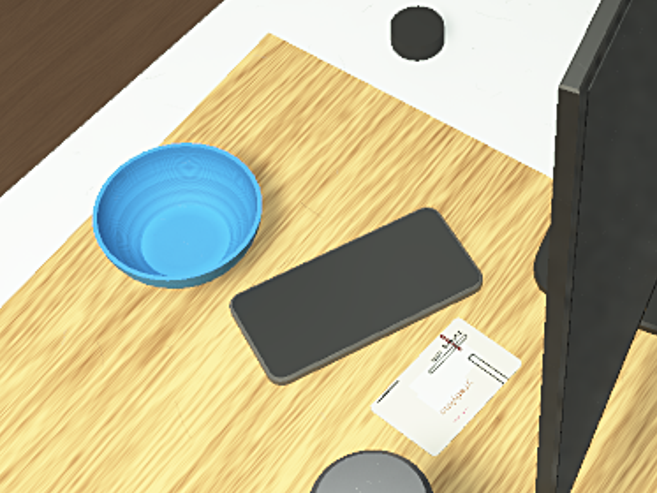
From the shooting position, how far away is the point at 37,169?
3.748ft

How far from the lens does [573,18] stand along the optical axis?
118.5cm

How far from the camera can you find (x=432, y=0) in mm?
1205

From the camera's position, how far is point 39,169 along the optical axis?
1142 mm

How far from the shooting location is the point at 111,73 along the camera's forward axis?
228.0cm

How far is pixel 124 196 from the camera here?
1.095m

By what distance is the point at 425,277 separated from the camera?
3.469ft

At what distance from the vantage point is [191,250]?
108.9 centimetres

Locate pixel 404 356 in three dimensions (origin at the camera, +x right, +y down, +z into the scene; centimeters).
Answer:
(4.8, 6.9, 103.5)

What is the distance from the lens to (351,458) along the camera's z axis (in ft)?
2.823

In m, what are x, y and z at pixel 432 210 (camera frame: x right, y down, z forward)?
(0.069, -0.024, 1.087)
